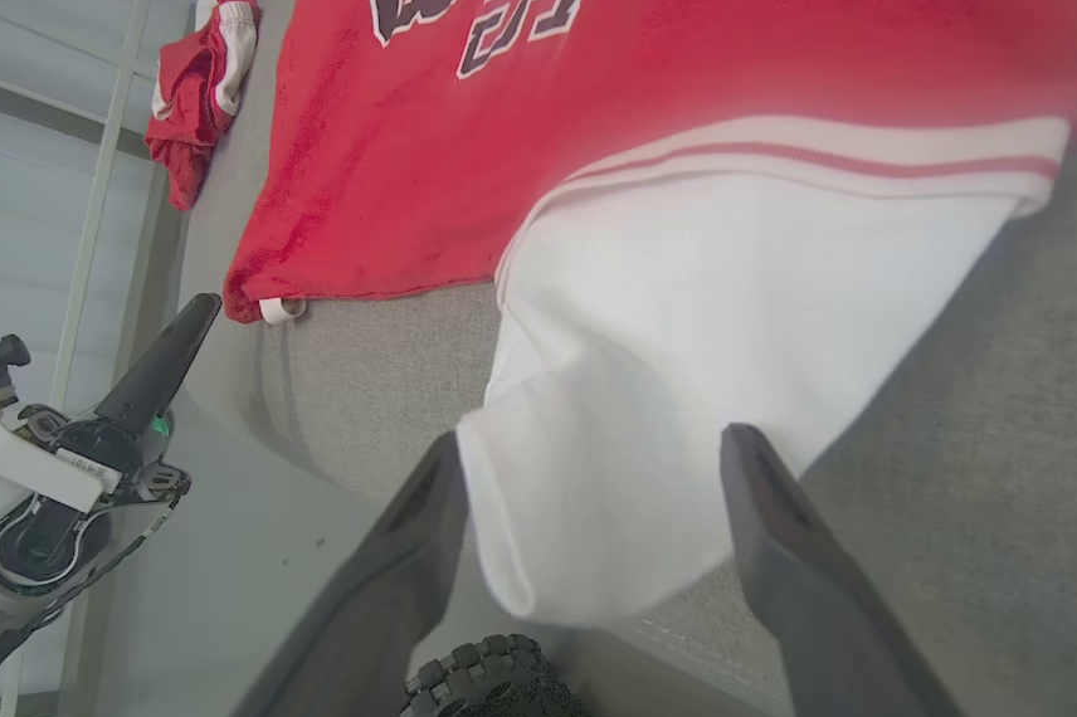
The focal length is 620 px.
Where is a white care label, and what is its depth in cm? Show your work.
Position in the image: (73, 458)
Edge pixels: (67, 449), (116, 486)
Size in the image = sqrt((116 - 67)^2 + (486 - 449)^2) = 61 px
True size ≈ 3.1 cm
Distance = focal length * true size / size in the image = 620 * 3.1 / 61 = 31.5 cm
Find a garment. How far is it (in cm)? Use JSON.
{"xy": [203, 68], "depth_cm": 47.7}
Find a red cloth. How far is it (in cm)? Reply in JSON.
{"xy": [537, 28], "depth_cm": 21.1}
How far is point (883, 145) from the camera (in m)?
0.12
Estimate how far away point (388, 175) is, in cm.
26.9
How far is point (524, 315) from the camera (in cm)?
15.9
